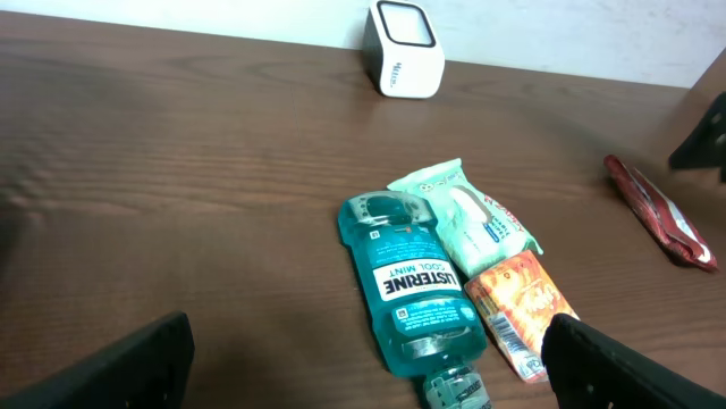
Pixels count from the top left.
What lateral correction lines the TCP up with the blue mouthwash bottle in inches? Right 1.4 inches
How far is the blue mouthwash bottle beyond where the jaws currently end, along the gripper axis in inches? About 3.5 inches
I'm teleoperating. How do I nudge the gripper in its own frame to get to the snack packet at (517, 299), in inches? Right 3.9 inches; down 3.4 inches; forward 4.6 inches
